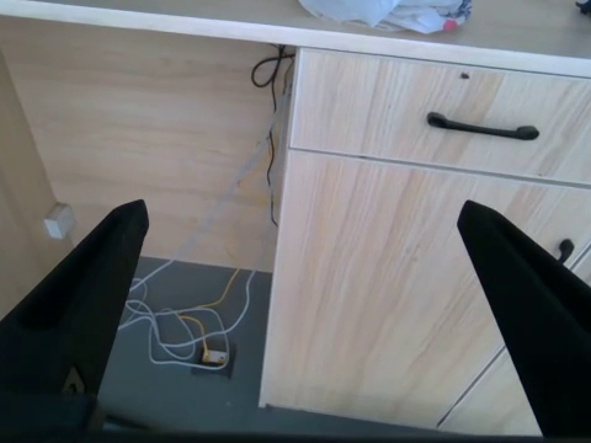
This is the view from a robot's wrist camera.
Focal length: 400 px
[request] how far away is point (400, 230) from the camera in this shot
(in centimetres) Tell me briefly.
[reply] Depth: 61.9 cm.
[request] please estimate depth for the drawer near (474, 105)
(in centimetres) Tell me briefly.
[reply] Around 48.5 cm.
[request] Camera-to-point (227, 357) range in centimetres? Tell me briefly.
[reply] About 117.7 cm from the camera.
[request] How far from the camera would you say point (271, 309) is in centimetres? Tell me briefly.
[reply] 77.0 cm.
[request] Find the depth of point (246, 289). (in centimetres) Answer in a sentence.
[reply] I'd estimate 133.3 cm.
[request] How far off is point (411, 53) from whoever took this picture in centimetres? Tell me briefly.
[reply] Depth: 45.0 cm.
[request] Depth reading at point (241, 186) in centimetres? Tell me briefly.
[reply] Maybe 117.4 cm.
